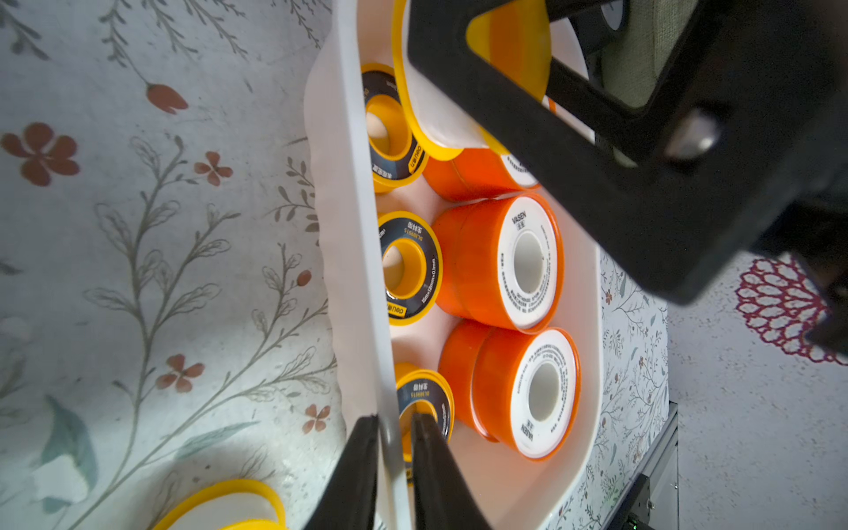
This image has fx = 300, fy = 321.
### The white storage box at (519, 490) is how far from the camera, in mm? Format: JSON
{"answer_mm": 161}

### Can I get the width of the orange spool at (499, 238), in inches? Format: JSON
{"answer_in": 2.8}

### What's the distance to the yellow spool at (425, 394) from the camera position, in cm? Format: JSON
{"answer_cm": 15.1}

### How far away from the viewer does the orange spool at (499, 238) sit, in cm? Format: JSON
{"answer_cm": 14.3}

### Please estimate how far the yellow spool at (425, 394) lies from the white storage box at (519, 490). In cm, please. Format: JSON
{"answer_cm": 7.5}

